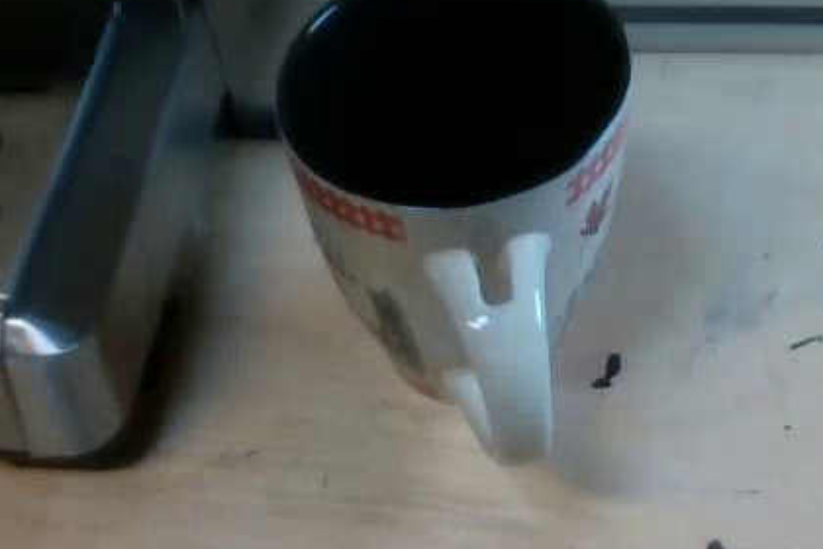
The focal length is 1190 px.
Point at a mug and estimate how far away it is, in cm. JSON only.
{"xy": [451, 95], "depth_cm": 32.7}
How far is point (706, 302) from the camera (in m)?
0.359
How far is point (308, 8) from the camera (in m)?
0.379
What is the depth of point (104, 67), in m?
0.367
